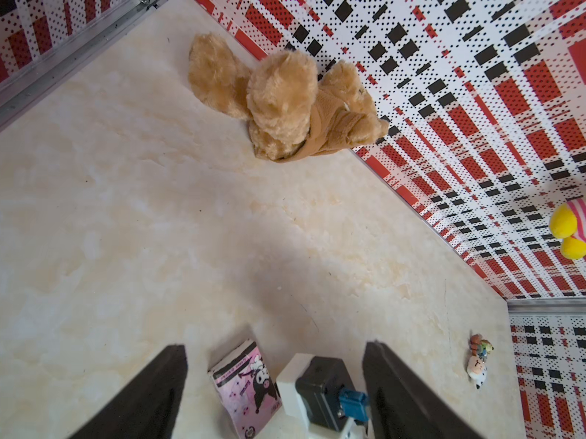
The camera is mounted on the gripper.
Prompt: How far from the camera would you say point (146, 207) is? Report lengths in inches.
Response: 10.2 in.

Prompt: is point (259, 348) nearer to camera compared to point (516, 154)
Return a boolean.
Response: True

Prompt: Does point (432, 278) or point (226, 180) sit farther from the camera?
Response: Point (432, 278) is the farther one.

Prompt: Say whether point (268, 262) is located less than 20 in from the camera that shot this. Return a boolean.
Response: True

